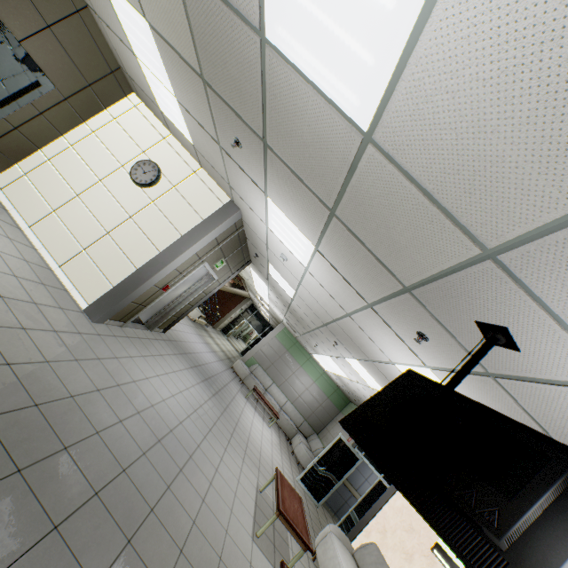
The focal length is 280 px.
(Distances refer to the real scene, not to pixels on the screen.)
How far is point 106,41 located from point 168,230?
11.1 feet

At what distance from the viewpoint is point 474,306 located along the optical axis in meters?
2.03

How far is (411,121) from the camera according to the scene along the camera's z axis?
4.79 ft

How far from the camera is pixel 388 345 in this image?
4.04 metres

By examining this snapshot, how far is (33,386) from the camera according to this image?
282cm

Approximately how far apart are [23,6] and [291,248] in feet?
16.8

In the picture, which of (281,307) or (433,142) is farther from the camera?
(281,307)

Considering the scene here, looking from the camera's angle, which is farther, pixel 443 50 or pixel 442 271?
pixel 442 271

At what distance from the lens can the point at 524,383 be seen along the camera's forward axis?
85.4 inches

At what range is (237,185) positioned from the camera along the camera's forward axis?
4578 millimetres

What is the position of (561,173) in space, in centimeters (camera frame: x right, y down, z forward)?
(108, -43, 111)

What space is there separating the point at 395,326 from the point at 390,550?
5.19 meters

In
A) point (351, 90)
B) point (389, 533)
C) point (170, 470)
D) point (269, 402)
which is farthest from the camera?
point (269, 402)

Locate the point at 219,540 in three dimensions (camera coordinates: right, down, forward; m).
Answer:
(-0.80, 3.21, 3.55)

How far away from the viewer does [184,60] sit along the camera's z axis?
3.09m

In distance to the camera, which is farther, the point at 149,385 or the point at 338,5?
the point at 149,385

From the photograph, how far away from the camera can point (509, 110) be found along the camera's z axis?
3.62 ft

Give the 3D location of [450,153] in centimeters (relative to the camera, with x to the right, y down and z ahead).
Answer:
(83, -65, 141)

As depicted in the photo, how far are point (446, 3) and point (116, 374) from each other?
516 cm

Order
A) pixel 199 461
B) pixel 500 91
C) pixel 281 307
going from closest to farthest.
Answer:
pixel 500 91, pixel 199 461, pixel 281 307

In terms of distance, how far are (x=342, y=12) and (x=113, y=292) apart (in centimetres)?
513

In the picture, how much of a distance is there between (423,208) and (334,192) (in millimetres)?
879

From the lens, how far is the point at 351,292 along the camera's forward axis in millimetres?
3764
